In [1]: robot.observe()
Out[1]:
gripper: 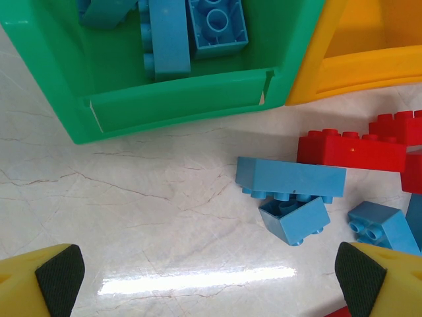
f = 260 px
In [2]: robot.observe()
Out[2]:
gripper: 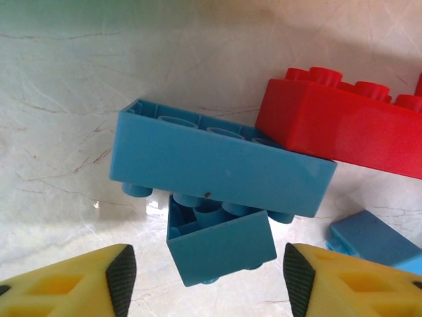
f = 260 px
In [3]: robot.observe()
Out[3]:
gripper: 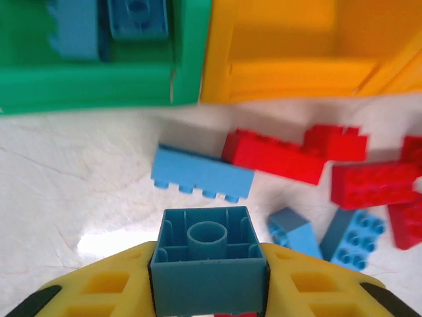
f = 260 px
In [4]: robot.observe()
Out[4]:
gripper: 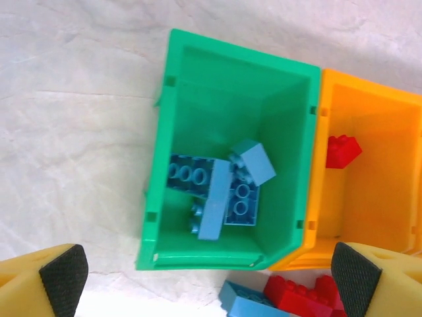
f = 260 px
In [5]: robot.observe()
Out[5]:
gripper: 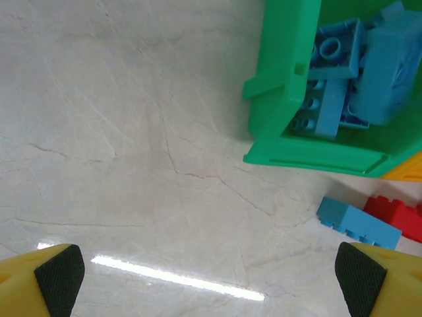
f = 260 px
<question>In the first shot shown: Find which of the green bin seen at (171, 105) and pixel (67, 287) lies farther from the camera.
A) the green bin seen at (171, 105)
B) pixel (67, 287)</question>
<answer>A)</answer>
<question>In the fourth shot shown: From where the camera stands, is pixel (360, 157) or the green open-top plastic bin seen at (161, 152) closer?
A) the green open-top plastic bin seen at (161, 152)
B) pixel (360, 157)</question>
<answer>A)</answer>
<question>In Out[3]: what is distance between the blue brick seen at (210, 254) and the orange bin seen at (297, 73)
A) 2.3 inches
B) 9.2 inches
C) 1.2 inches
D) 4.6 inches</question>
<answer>D)</answer>
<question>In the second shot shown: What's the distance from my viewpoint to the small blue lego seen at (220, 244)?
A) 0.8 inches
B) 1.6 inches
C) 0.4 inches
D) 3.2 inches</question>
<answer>D)</answer>
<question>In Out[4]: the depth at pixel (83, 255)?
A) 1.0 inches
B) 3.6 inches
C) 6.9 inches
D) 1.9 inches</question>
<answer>B)</answer>
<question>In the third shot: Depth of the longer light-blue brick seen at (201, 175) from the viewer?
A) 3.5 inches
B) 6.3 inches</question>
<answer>B)</answer>
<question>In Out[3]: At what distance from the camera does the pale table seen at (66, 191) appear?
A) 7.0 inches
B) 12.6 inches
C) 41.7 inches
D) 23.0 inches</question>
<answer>A)</answer>
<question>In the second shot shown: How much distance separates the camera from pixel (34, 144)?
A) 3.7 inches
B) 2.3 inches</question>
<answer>A)</answer>
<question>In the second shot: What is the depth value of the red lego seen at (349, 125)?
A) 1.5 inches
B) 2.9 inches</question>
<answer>B)</answer>
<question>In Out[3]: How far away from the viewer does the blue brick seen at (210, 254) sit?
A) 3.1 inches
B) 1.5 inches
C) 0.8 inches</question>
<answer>A)</answer>
